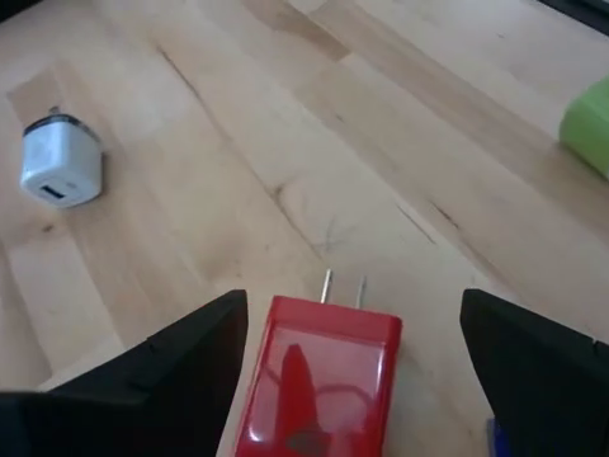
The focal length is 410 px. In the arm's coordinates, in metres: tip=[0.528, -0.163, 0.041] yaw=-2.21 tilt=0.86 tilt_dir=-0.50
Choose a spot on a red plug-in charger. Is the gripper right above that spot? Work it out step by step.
Red plug-in charger: at (316, 380)
Where the gripper would land: (364, 330)
Offset right in the picture: about -0.016 m
Offset up in the picture: about -0.014 m
Picture right, in the arm's axes = (cos(yaw), sin(yaw)) = (cos(-2.21), sin(-2.21)) = (-0.597, -0.803)
Picture up, in the arm's axes = (-sin(yaw), cos(yaw)) = (0.803, -0.597)
Move = offset right * picture right + offset up * picture up = -0.016 * (-0.597, -0.803) + (-0.014) * (0.803, -0.597) = (-0.002, 0.021) m
Goal = tip + move = (0.528, -0.163) + (-0.002, 0.021) = (0.526, -0.142) m
Distance to move = sqrt((-0.002)^2 + 0.021^2) = 0.021 m
Lined up (within 0.02 m)? 0.021 >= 0.02, so no
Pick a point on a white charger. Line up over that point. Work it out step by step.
White charger: at (60, 161)
Where the gripper would land: (364, 330)
Offset right in the picture: about -0.136 m
Offset up in the picture: about 0.084 m
Picture right, in the arm's axes = (cos(yaw), sin(yaw)) = (cos(-2.21), sin(-2.21)) = (-0.597, -0.803)
Picture up, in the arm's axes = (-sin(yaw), cos(yaw)) = (0.803, -0.597)
Move = offset right * picture right + offset up * picture up = -0.136 * (-0.597, -0.803) + 0.084 * (0.803, -0.597) = (0.149, 0.059) m
Goal = tip + move = (0.528, -0.163) + (0.149, 0.059) = (0.677, -0.104) m
Distance to move = sqrt(0.149^2 + 0.059^2) = 0.160 m
Lined up to begin with (within 0.02 m)? 0.160 >= 0.02, so no
